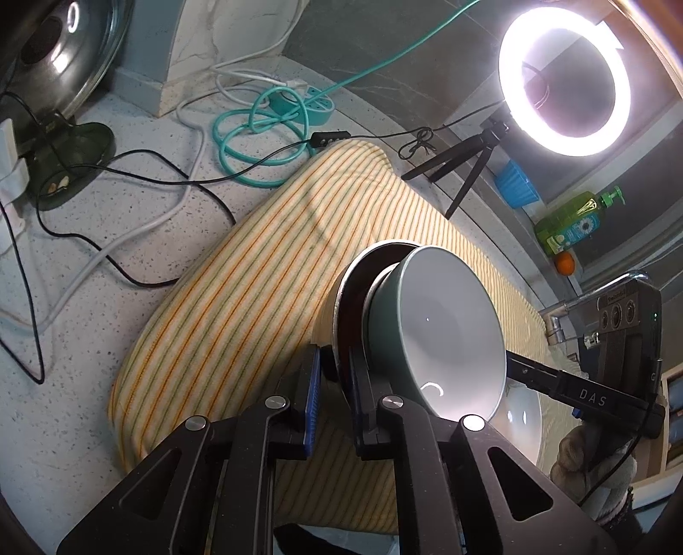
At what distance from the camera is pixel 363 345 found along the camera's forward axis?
0.395ft

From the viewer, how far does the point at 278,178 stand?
288mm

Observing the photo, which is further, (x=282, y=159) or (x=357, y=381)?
(x=282, y=159)

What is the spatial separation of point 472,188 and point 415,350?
47.9 cm

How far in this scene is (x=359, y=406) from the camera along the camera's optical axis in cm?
7.9

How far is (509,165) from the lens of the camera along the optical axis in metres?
0.432

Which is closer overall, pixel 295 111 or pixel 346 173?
pixel 346 173

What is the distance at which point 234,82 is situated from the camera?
32.8 centimetres

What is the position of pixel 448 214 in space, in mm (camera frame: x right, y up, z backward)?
(201, 124, -433)

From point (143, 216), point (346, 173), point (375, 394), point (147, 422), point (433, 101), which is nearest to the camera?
point (375, 394)

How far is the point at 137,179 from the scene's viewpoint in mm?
198

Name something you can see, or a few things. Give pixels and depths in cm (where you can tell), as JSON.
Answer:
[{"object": "teal power strip", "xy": [299, 103]}, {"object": "steel bowl", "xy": [342, 299], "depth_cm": 13.3}, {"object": "blue cup", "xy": [517, 184], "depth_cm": 42.4}, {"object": "tripod", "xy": [564, 81]}, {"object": "green soap bottle", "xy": [572, 222]}, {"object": "striped cloth", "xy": [256, 273], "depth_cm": 19.5}]

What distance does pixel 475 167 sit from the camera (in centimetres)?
35.7

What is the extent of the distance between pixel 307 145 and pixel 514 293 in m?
0.445

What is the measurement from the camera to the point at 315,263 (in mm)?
225

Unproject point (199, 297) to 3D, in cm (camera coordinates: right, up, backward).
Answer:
(-9.4, -1.0, -16.4)

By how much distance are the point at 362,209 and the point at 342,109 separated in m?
0.302

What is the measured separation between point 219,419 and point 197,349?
4.8cm
